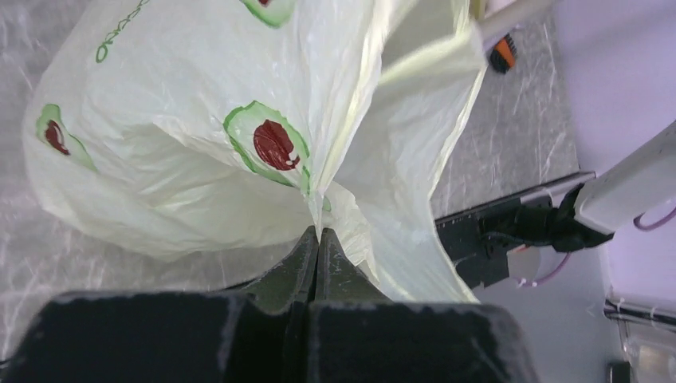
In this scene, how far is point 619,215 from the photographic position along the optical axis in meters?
0.43

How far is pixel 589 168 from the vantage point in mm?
754

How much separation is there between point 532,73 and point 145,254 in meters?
0.72

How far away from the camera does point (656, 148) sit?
1.203 ft

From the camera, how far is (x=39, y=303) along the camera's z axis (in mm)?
299

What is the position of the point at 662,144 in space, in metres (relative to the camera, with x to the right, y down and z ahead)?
(0.345, -0.053, 0.361)

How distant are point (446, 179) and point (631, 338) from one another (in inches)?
26.40

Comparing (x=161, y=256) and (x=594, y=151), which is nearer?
(x=161, y=256)

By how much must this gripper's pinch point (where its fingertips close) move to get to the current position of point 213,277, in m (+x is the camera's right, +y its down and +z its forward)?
(-0.127, 0.072, 0.220)

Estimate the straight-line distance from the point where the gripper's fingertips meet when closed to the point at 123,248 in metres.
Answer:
0.27

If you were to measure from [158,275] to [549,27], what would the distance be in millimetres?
828

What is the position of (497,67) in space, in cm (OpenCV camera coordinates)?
(28.7, -22.5, 60.9)

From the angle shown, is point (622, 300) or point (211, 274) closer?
point (211, 274)

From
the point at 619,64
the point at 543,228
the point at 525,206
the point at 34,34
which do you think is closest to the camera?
the point at 34,34

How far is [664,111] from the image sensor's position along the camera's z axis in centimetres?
62.8

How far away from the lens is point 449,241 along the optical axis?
529 mm

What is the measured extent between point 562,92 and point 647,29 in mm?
160

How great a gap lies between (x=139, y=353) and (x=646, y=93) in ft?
2.90

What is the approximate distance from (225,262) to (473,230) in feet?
1.26

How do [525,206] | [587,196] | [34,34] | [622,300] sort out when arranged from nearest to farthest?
[34,34] → [587,196] → [525,206] → [622,300]

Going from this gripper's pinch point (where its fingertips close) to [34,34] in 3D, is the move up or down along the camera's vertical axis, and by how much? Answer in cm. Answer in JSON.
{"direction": "up", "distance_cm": 16.0}

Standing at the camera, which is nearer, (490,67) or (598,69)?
(490,67)

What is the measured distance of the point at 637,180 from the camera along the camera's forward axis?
0.39m

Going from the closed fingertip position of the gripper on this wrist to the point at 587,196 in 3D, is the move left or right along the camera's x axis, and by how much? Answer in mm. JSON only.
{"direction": "right", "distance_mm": 343}

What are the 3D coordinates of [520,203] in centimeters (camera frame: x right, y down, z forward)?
(32.8, 1.7, 61.2)

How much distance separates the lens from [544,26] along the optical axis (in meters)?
0.69

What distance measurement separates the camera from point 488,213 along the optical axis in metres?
0.57
